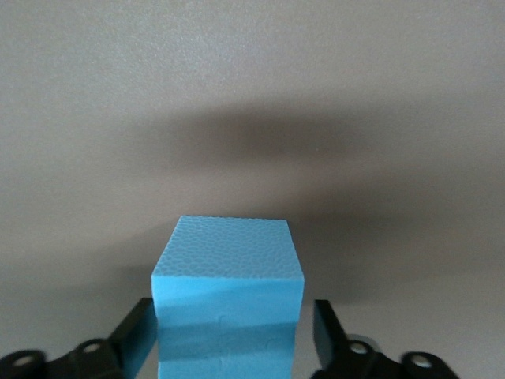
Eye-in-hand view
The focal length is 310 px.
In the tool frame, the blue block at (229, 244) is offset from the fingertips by 0.001 m left, 0.041 m up and 0.024 m back.
